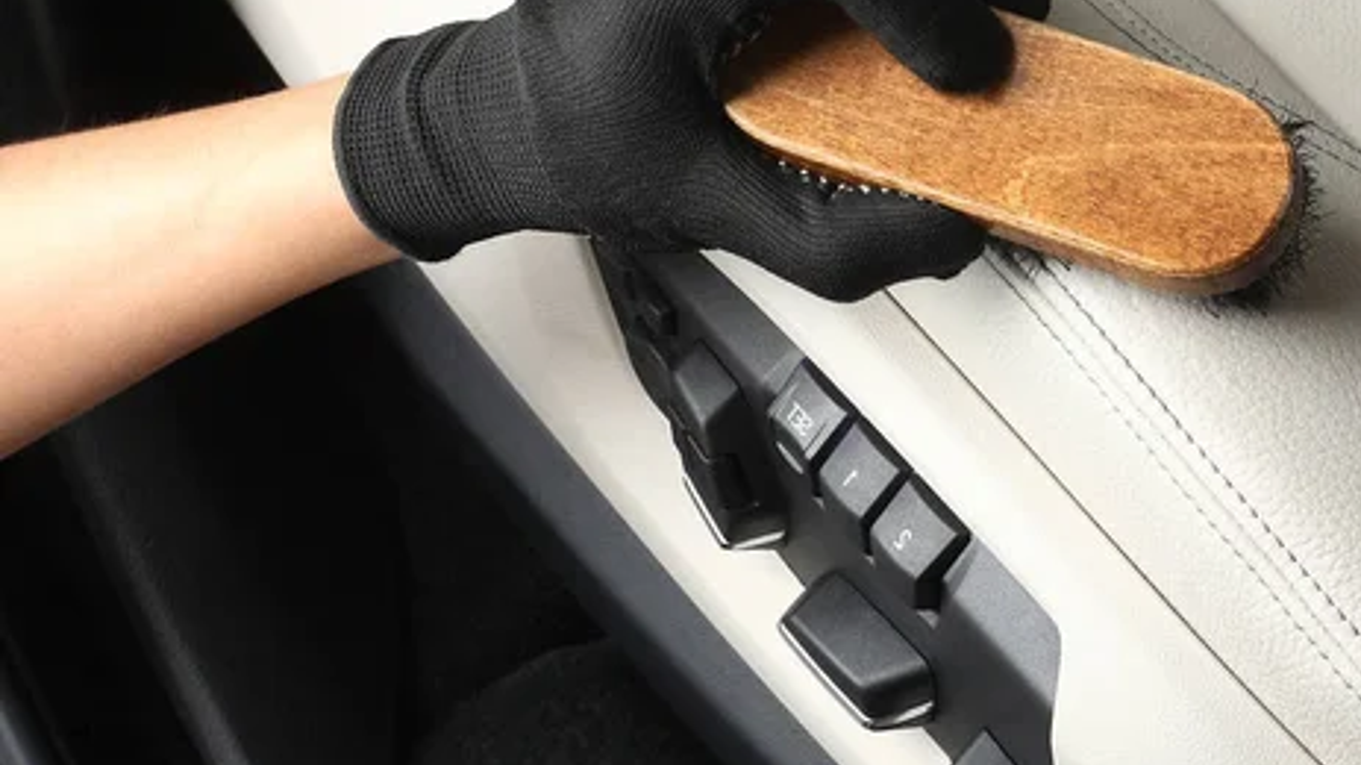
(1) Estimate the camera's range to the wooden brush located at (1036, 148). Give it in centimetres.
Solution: Approximately 83.6 cm.
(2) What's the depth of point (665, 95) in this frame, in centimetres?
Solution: 85.0 cm, roughly.
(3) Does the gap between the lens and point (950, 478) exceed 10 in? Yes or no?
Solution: Yes
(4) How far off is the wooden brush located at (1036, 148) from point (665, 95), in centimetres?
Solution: Around 9.5 cm.
